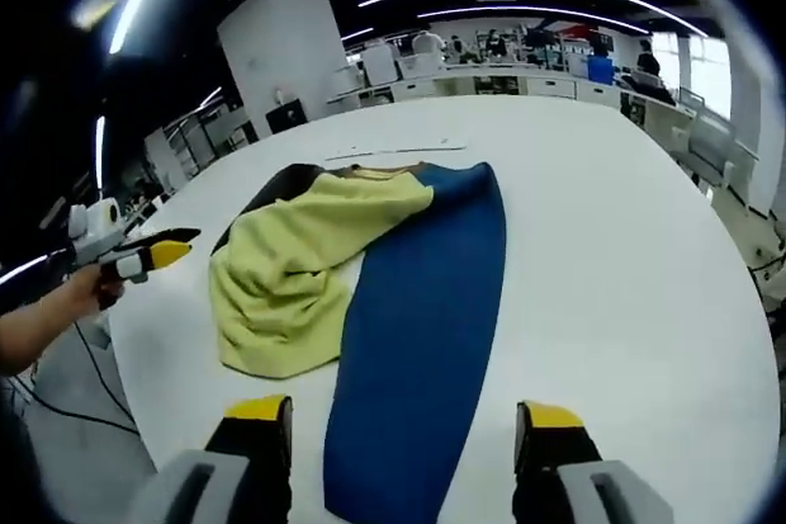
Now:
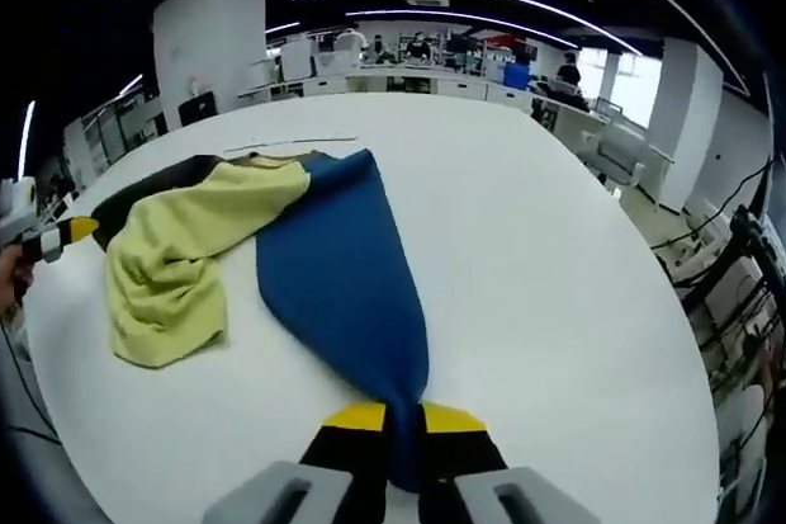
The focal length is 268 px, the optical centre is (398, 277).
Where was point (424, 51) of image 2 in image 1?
[501, 48]
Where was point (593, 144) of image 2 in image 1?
[684, 141]
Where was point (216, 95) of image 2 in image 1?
[303, 103]
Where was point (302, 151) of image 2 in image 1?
[408, 162]
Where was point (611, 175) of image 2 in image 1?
[704, 176]
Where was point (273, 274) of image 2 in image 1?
[404, 291]
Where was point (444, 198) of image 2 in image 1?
[563, 214]
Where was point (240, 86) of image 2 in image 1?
[326, 93]
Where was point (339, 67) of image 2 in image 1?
[424, 70]
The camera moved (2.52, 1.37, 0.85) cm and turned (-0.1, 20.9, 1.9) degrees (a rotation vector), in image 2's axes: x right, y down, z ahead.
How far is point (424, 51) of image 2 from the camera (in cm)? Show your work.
In image 1: (501, 48)
Lens distortion: too large to triangulate
Depth by eye: about 394.6 cm
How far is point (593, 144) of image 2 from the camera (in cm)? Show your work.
In image 1: (684, 141)
Lens distortion: too large to triangulate
Depth by eye: about 172.7 cm
